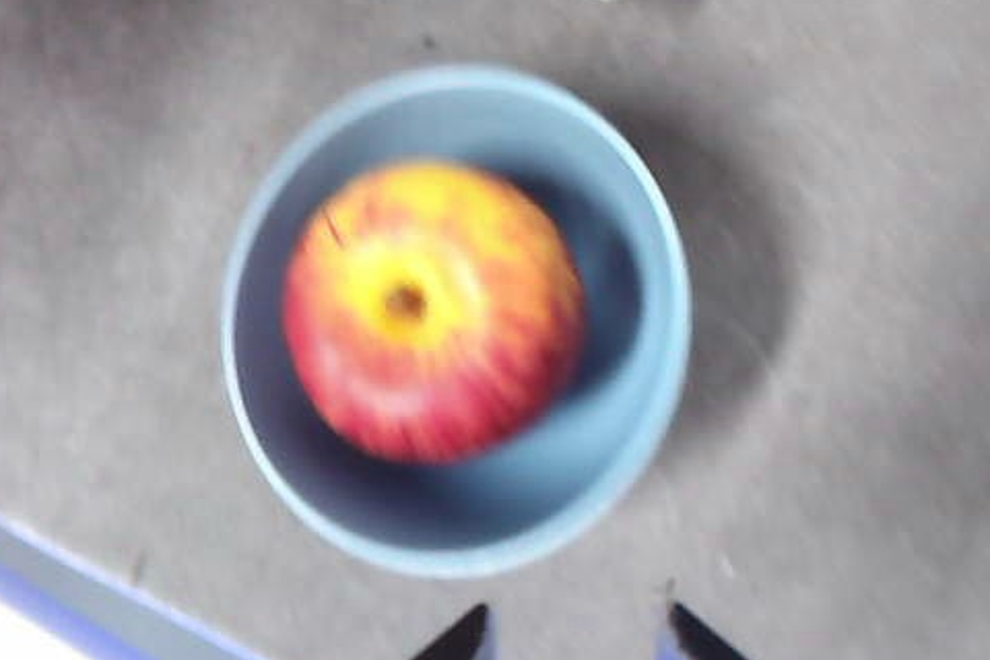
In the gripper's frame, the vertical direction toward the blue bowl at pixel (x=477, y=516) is down.
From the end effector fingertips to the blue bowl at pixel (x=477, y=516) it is 4.7 inches.
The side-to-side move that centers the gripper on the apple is 1.4 inches to the left.
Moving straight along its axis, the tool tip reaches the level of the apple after 4.0 inches.
